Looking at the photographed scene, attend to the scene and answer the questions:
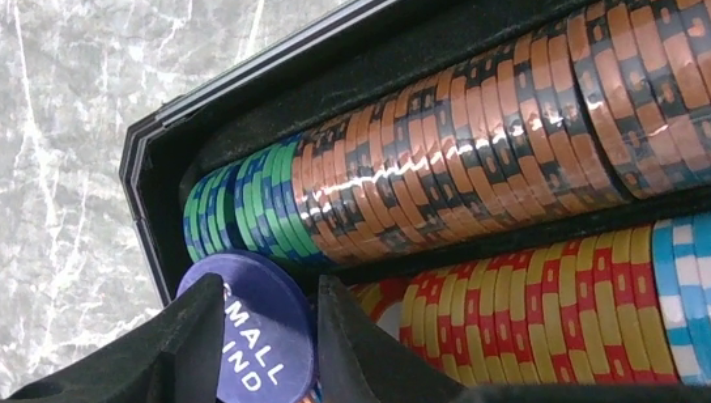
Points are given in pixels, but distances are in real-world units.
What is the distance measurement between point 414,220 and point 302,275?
0.04m

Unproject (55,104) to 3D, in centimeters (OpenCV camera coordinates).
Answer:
(-14.5, -4.7, 25.9)

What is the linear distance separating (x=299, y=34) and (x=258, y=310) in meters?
0.07

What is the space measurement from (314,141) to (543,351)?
70 mm

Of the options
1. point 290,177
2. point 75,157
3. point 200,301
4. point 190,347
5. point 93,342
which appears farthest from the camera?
point 93,342

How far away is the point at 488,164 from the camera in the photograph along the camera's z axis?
4.59 inches

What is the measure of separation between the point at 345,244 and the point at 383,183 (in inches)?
0.80

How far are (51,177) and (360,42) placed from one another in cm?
21.1

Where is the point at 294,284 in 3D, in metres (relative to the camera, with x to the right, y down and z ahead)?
(-0.016, 0.022, 0.146)

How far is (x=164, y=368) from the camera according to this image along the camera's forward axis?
0.08 metres

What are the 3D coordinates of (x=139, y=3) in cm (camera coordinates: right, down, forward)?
(-8.7, -7.9, 22.0)

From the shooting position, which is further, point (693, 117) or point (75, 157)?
point (75, 157)

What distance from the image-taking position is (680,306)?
0.347ft

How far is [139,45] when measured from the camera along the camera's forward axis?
0.22 metres

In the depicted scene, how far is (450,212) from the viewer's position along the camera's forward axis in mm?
126

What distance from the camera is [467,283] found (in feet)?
0.44

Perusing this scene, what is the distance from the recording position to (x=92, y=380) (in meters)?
0.07

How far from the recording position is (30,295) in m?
0.30

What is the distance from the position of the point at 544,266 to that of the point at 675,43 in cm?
4.9

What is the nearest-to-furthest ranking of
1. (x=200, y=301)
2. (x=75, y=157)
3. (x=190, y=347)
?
(x=190, y=347), (x=200, y=301), (x=75, y=157)

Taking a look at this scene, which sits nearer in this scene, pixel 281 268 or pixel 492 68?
pixel 492 68

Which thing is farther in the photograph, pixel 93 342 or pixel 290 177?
pixel 93 342

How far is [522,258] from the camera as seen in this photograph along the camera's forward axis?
0.432ft
